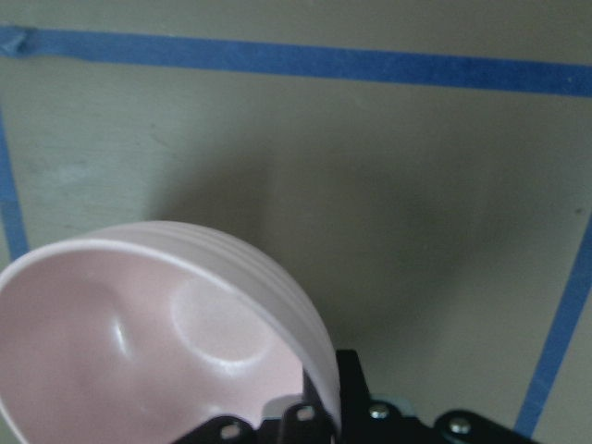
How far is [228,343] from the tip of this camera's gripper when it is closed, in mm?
45

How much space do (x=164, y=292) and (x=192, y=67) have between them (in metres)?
0.087

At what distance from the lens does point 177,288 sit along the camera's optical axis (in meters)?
0.172

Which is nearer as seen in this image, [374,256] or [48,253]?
[48,253]

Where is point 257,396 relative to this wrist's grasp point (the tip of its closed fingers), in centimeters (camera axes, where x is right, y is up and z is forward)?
(-2.8, -1.3, 1.6)

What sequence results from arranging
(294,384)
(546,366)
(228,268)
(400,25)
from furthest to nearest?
(546,366), (294,384), (400,25), (228,268)

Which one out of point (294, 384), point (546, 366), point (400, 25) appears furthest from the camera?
point (546, 366)

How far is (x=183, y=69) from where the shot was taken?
6.08 inches

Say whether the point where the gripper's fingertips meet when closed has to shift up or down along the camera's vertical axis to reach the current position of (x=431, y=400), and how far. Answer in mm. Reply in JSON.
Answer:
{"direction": "down", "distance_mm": 27}

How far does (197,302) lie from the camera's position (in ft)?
0.572

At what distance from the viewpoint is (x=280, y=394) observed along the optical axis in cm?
17.1

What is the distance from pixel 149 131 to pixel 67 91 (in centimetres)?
3.4

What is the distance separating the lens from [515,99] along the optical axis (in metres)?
0.148

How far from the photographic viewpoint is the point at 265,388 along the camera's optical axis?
17.5 cm

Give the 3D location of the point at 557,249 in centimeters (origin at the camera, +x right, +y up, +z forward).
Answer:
(10.2, -1.0, 16.8)

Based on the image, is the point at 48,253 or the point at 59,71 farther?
the point at 59,71

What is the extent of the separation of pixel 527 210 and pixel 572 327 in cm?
6.0

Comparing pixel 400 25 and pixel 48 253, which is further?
pixel 400 25

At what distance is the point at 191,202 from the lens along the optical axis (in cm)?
17.5

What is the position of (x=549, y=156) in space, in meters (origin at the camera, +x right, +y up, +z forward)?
(0.091, 0.024, 0.155)

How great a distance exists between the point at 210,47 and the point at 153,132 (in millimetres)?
39

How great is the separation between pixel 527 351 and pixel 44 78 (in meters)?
0.227

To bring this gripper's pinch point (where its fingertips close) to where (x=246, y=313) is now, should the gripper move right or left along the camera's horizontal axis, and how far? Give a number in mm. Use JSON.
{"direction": "left", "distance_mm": 32}

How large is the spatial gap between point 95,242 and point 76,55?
82 millimetres

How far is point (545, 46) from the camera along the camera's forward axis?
141 millimetres

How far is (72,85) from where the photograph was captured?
16.0 cm

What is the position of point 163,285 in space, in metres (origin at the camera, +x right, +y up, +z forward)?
(-0.053, -0.025, 0.170)
